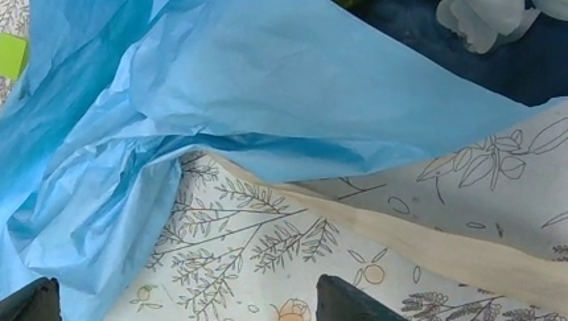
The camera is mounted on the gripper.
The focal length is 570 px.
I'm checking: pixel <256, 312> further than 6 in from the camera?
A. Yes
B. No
A
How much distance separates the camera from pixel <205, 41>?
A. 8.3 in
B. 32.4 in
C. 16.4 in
A
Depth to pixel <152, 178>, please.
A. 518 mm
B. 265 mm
B
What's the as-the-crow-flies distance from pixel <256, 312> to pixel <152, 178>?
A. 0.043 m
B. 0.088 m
B
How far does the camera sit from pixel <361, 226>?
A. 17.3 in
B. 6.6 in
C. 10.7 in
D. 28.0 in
C
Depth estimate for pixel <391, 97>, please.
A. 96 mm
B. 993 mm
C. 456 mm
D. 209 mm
D
